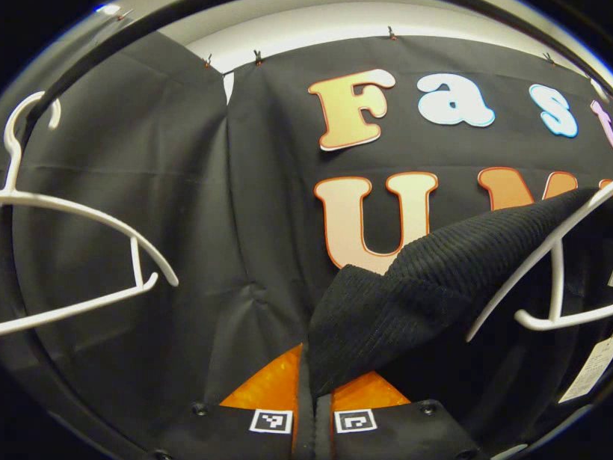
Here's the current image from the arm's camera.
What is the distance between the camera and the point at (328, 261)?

About 76.6 cm

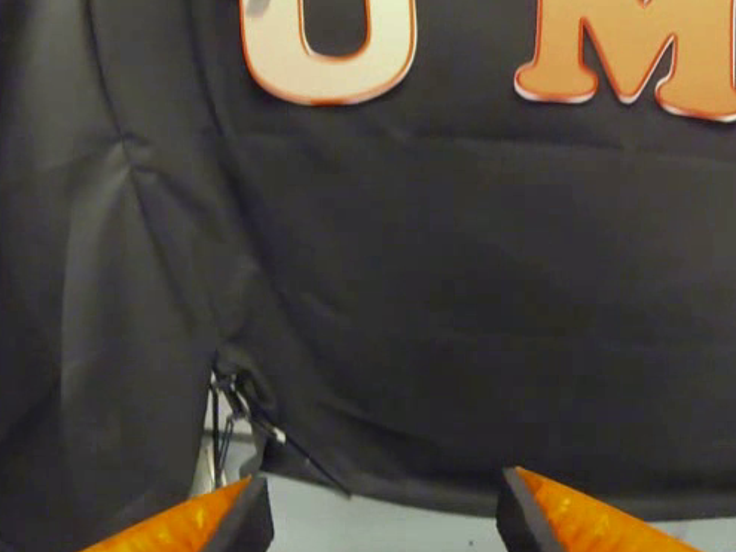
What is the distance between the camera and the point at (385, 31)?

About 61.8 cm

